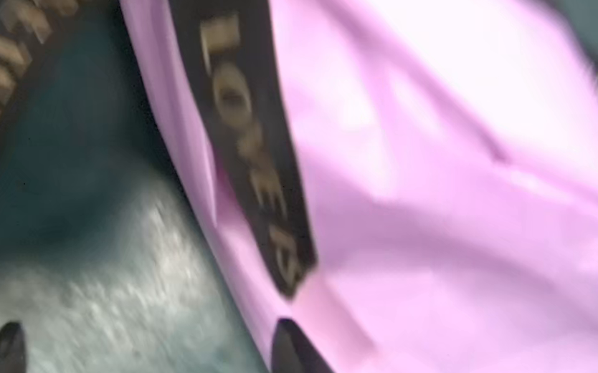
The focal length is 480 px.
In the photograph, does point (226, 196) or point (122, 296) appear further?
point (122, 296)

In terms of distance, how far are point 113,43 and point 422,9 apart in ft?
0.27

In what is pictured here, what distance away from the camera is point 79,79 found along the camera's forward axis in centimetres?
12.7

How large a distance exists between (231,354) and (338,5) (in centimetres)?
10.7

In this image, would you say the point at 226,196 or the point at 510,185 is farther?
the point at 510,185

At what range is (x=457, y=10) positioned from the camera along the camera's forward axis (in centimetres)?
12.8

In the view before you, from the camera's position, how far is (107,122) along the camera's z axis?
133 millimetres

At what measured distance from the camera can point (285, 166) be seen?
102mm

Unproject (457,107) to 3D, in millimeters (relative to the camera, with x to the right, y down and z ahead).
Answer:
(37, -20, 136)

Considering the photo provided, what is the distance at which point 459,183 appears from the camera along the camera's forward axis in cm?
14.1

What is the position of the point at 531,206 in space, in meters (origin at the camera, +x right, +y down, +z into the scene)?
(0.055, 0.002, 0.149)

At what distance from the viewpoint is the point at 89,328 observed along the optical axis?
0.14 metres

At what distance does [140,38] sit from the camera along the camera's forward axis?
0.11m

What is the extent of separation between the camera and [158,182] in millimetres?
144

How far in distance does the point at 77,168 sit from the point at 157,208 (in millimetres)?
27

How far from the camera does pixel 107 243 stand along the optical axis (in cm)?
14.0

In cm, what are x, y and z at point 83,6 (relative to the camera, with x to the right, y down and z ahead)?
(-4.6, -3.6, 9.5)

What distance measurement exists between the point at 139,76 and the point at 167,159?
25mm

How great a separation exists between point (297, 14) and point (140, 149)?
2.34 inches

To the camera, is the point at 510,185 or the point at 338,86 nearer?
the point at 338,86

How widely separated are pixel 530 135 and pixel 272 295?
0.247 ft
